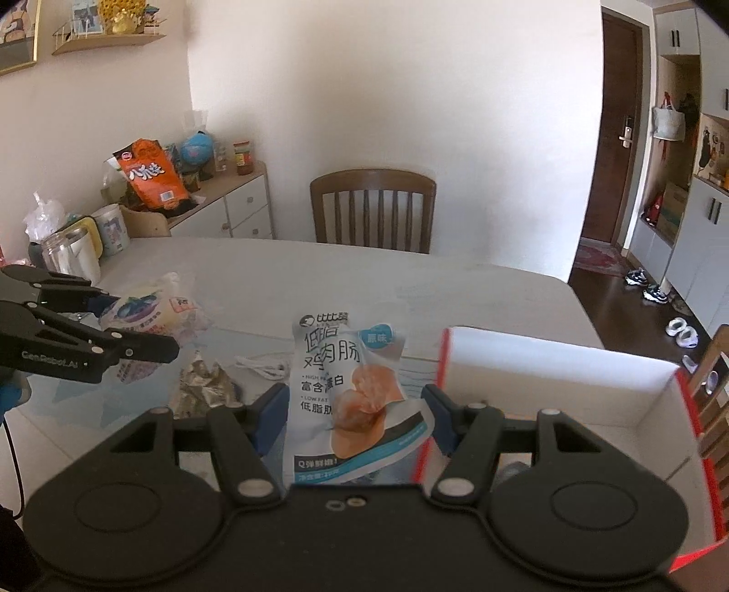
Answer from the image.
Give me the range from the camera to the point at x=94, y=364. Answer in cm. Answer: That's 14.1 cm.
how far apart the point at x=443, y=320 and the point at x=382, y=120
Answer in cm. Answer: Looks like 89.7 cm.
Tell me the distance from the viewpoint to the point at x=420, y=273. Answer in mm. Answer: The point at x=420, y=273 sits about 593 mm away.
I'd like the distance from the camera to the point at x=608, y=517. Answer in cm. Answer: It's about 3.9 cm away.
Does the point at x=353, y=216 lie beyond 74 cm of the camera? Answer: Yes.
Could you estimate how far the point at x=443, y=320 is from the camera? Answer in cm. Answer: It's 49.0 cm away.
